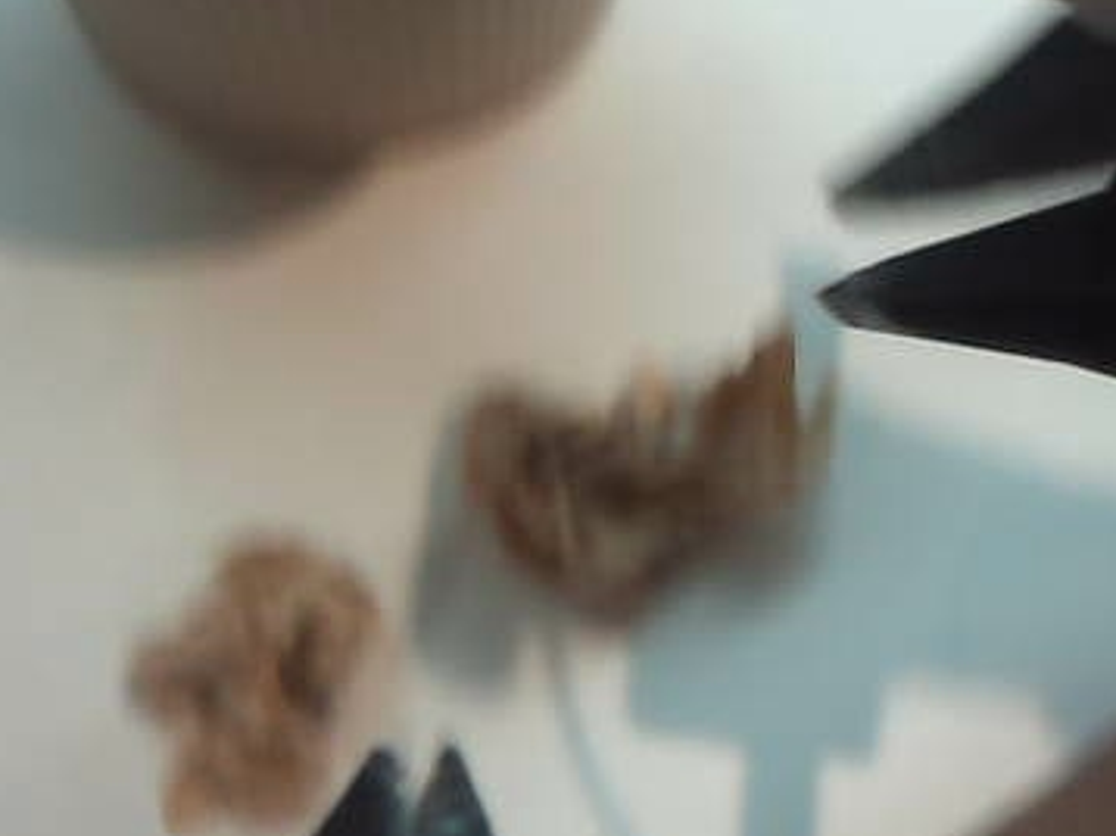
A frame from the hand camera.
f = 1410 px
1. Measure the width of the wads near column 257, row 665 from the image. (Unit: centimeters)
My estimate is 5.4 cm.
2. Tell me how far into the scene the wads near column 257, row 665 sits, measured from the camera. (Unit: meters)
It's roughly 0.335 m from the lens.
